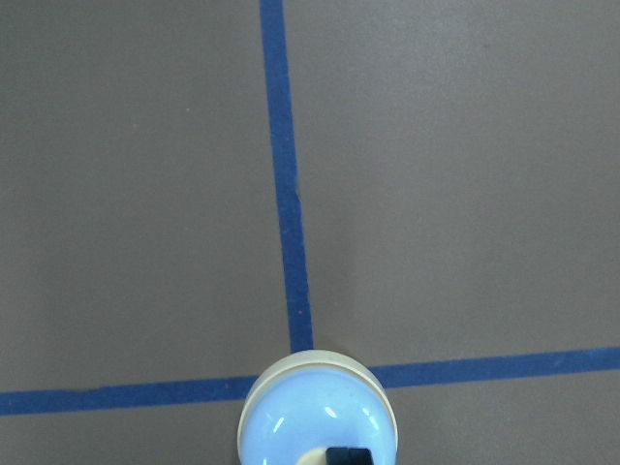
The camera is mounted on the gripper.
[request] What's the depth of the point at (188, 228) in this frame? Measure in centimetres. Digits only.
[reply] 19.1
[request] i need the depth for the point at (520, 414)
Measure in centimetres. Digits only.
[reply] 19.4
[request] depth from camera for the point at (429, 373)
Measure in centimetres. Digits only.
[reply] 19.3
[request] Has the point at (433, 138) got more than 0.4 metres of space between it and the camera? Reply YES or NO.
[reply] NO
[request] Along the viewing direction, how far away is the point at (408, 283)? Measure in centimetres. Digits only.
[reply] 19.2
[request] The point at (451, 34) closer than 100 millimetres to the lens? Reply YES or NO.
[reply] NO
